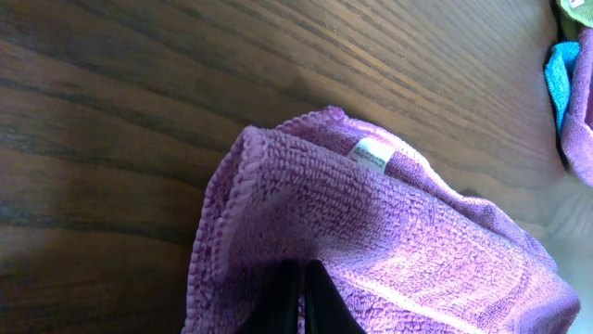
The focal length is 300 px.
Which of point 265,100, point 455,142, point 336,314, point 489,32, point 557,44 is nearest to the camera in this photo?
point 336,314

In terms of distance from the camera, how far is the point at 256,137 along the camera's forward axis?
2.85 inches

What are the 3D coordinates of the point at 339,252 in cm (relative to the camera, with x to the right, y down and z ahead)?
(1.3, 2.7, 9.7)

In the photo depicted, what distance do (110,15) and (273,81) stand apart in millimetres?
46

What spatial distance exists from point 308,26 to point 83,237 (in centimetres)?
9.2

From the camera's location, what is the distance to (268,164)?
7.2cm

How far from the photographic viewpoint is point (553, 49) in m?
0.32

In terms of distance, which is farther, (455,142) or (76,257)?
(455,142)

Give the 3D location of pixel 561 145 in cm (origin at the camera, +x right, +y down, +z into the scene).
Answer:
(28.7, -2.5, 32.7)

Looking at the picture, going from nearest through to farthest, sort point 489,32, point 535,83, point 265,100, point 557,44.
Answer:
1. point 265,100
2. point 489,32
3. point 535,83
4. point 557,44

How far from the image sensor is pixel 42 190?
61mm

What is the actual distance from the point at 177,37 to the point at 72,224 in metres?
0.05

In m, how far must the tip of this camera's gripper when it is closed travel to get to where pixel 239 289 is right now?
0.02

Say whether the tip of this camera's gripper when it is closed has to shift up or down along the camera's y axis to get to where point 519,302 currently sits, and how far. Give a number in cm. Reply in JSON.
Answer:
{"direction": "down", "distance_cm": 4.4}

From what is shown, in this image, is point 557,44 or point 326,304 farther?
point 557,44

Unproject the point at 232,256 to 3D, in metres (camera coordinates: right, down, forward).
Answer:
(-0.017, 0.023, 0.077)

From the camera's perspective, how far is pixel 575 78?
0.33m

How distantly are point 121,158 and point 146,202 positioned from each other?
0.039 ft

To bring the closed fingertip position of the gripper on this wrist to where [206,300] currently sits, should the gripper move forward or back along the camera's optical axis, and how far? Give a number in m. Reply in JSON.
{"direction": "back", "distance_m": 0.019}

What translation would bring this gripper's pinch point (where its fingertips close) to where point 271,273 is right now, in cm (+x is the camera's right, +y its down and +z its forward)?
(-0.7, -0.4, -0.9)

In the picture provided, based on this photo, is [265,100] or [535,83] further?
[535,83]

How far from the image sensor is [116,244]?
0.226 ft

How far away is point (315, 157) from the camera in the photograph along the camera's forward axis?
0.262 ft

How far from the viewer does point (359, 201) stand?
0.291 feet

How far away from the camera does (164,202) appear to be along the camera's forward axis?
7.6cm

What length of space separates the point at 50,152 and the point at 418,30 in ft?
0.53

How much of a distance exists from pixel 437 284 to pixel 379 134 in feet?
0.23
